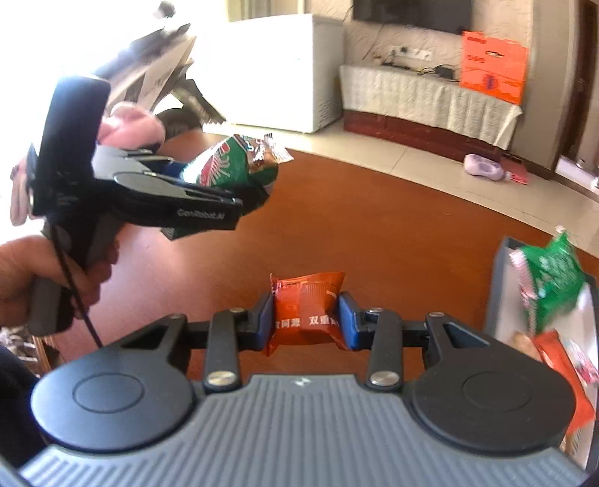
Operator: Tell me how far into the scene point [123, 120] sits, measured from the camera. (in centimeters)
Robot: Approx. 47.5 centimeters.
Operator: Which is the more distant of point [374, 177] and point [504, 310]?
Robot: Point [374, 177].
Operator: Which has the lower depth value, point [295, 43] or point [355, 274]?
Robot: Point [355, 274].
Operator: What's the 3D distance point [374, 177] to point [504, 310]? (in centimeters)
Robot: Approx. 32.1 centimeters.
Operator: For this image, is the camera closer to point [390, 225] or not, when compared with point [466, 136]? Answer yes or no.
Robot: Yes.
